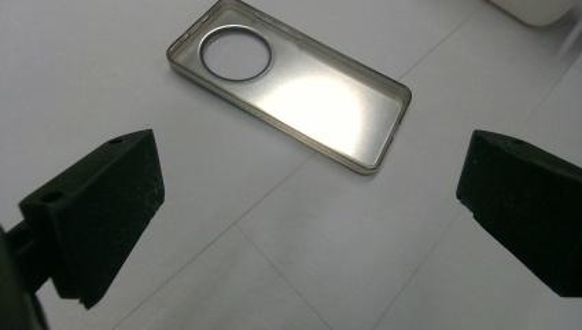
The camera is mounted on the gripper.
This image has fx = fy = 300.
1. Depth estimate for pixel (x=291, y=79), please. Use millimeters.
221 millimeters.
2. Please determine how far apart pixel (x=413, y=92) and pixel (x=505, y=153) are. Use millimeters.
166 millimeters.
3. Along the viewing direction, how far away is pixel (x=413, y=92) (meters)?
0.227 meters.
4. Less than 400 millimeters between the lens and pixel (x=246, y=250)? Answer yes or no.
Yes.
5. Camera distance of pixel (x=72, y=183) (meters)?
0.060 meters.
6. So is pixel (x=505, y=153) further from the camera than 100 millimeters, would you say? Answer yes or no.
No.
